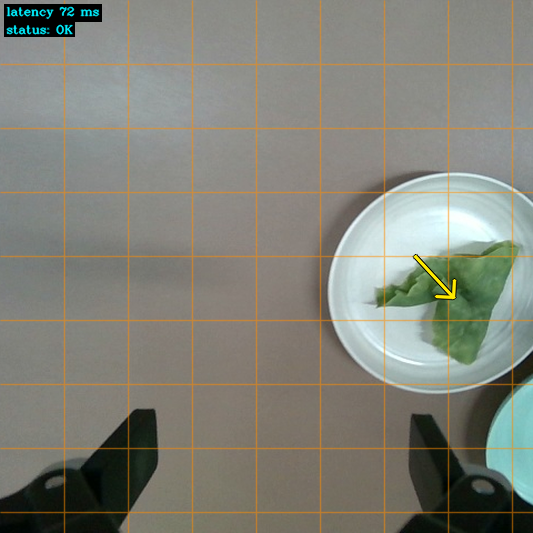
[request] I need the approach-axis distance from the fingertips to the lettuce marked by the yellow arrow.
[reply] Looks like 20.1 centimetres.
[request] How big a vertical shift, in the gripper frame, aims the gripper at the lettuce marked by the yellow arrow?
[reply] Go 2.3 centimetres up.
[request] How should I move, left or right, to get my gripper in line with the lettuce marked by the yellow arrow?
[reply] Right, that's it.
